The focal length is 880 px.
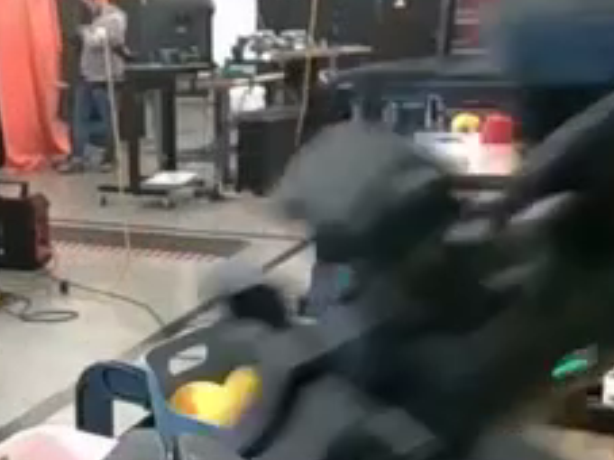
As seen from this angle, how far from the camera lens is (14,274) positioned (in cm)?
448.2

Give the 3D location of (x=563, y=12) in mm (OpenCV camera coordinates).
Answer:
(65, -57, 262)

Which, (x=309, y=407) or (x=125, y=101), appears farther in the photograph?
(x=125, y=101)

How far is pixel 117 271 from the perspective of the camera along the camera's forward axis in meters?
4.619

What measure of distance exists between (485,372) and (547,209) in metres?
0.051

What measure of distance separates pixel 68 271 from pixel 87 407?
4076 millimetres

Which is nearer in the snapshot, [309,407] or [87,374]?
[309,407]

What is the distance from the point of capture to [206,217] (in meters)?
5.603

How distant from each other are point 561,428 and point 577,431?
11mm

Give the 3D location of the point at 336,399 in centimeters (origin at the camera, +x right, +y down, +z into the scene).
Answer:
(0.8, 4.9, 25.9)

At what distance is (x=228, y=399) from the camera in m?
0.614

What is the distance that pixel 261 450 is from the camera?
10.43 inches

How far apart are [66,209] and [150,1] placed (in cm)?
138.2

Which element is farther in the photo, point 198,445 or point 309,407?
point 309,407

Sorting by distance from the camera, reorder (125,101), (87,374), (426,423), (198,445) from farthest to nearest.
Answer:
1. (125,101)
2. (87,374)
3. (426,423)
4. (198,445)

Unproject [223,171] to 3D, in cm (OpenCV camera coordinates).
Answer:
(-56.9, -38.1, 589.5)

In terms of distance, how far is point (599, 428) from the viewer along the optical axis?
71.1 cm

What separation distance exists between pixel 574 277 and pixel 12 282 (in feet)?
14.271

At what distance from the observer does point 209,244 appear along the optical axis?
506.2cm

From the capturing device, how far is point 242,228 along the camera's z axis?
17.791 ft

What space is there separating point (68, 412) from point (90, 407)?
2240 millimetres

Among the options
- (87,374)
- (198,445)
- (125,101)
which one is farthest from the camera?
(125,101)

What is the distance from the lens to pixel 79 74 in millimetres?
5512
